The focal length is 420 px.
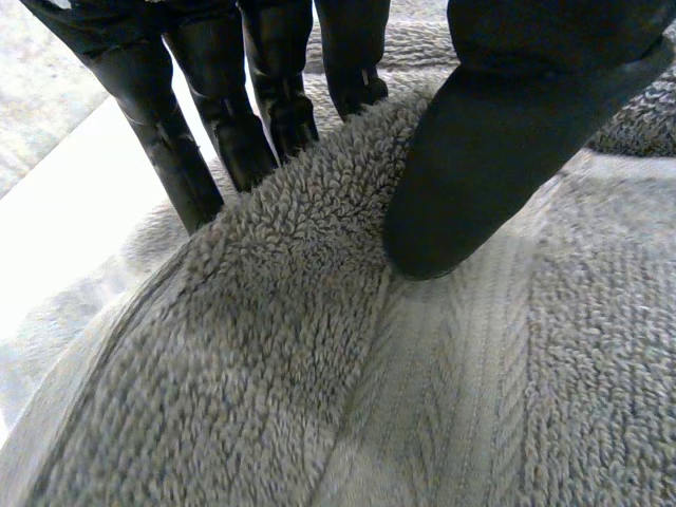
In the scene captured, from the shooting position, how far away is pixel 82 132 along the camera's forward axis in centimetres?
51.2

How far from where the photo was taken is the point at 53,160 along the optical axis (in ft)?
1.607

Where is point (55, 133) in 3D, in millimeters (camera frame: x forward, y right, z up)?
(516, -356, 155)

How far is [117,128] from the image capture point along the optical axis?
1.618 ft

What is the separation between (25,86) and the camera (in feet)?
1.596

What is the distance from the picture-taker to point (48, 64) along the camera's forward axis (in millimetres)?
501

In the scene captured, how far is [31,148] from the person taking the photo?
19.62 inches

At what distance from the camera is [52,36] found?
0.502 meters

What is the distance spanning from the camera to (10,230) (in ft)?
1.381

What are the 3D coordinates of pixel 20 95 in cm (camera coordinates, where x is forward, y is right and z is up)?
(48.3, -37.4, 19.0)

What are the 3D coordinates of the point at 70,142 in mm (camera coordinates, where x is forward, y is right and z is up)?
(506, -331, 142)

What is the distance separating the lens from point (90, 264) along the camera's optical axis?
347mm
